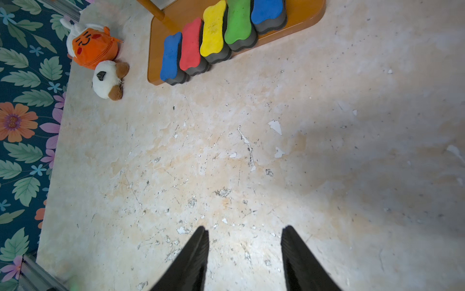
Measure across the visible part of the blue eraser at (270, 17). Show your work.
Real size ~ 3.9 cm
Endpoints: (251, 17), (286, 17)
Apparent size = 286 - 251 = 35 px
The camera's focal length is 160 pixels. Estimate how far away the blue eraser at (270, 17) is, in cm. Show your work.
Distance = focal length * real size / apparent size = 160 * 3.9 / 35 = 17.8 cm
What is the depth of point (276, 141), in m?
0.19
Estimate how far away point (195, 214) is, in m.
0.22
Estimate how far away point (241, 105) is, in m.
0.21
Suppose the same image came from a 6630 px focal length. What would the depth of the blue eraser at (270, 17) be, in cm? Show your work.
Distance = focal length * real size / apparent size = 6630 * 3.9 / 35 = 738.8 cm
